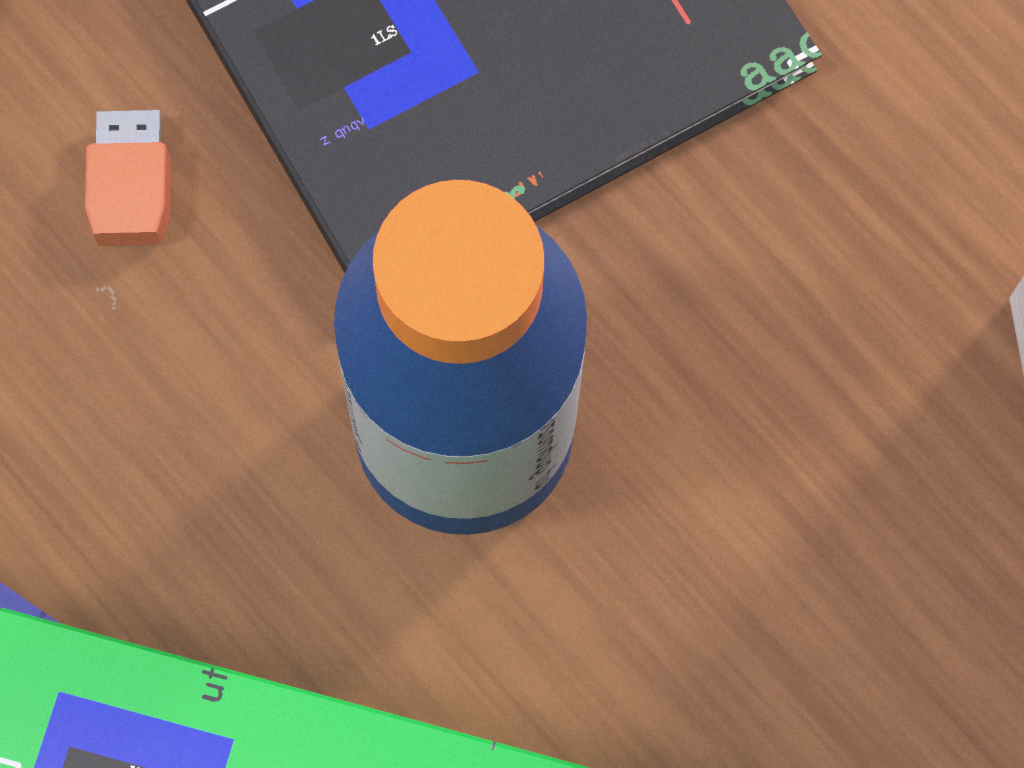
* **the bottle near (461, 358) depth:** 428 mm
* **camera proximity the plug near (128, 179) vs the surface at (425, 432):** the surface at (425, 432)
* **sensor-to-surface at (327, 272) distance:** 536 mm
* **d(the bottle near (461, 358), the plug near (128, 179)):** 134 mm
* **the surface at (103, 603) z distance from camera:** 514 mm
